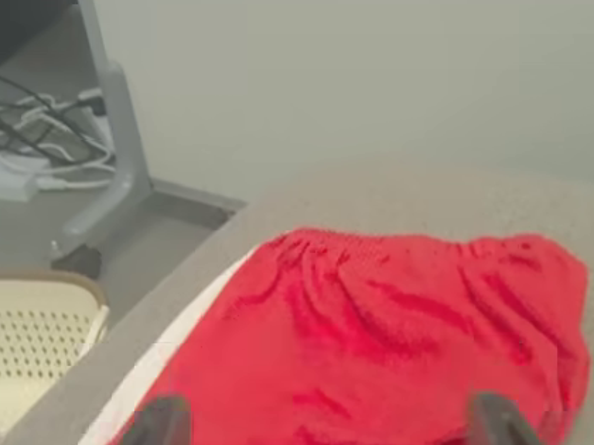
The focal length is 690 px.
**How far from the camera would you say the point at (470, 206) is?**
39.9 centimeters

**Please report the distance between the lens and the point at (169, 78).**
92.6 centimeters

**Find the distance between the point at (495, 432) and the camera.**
8.9 centimeters

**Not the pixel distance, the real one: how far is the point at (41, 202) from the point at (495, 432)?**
121.9 centimeters

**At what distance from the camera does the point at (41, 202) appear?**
121.9 centimeters

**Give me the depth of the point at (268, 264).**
32.3 centimeters

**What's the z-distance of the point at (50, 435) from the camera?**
28.9 centimeters

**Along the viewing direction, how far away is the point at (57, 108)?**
140.1 centimeters

